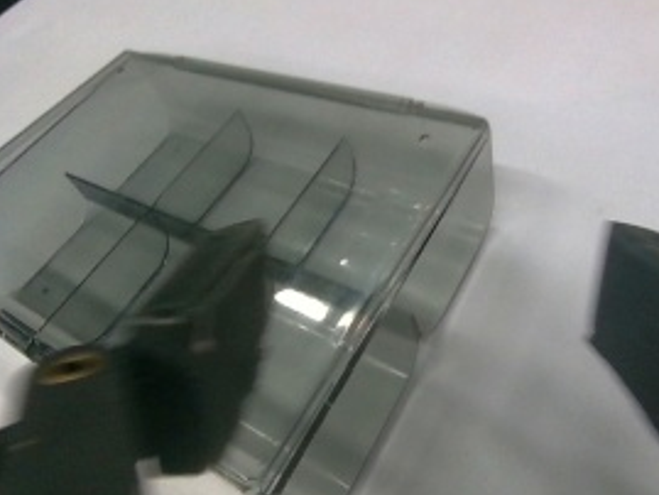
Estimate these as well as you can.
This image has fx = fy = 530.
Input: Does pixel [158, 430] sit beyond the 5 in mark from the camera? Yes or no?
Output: no
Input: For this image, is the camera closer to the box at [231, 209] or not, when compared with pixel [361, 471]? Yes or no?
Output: no
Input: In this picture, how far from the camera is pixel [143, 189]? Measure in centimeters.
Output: 26.2 cm.
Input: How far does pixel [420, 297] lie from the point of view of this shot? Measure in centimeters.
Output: That's 18.5 cm.
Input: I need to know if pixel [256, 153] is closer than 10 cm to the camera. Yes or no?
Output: no
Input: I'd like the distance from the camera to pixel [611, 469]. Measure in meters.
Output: 0.139 m from the camera.
